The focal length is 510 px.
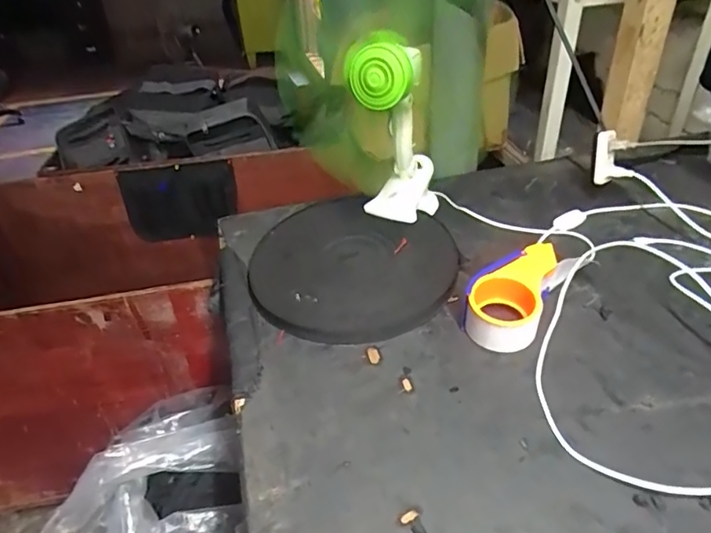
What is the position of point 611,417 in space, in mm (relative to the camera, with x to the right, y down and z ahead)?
(255, 150, 503)

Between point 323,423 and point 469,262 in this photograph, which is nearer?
point 323,423

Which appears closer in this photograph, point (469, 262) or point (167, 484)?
point (469, 262)

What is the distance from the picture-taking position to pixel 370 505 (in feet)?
1.446

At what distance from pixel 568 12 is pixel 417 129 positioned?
0.414m

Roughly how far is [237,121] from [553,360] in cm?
113.3

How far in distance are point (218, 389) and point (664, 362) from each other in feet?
2.751

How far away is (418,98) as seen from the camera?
3.860 feet

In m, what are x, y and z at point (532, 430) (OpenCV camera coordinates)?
(0.172, 0.160, 0.492)

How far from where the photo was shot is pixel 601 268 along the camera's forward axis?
68.8 centimetres

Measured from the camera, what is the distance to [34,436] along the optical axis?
111.1cm

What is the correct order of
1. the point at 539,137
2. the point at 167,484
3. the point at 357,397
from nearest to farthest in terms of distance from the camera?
the point at 357,397, the point at 167,484, the point at 539,137

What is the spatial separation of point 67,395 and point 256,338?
68.6 centimetres

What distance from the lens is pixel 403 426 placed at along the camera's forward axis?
1.655 feet

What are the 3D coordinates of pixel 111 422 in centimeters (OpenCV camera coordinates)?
(-54.4, 34.7, 113.0)

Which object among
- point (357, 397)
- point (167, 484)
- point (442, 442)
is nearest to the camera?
point (442, 442)

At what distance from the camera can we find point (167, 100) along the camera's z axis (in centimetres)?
162.6

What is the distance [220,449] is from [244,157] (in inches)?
33.72

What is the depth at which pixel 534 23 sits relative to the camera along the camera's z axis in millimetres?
1501

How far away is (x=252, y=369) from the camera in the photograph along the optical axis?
1.906 feet

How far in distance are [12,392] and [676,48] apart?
1.747m

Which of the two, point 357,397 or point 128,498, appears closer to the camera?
point 357,397

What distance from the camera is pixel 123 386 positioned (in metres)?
1.074
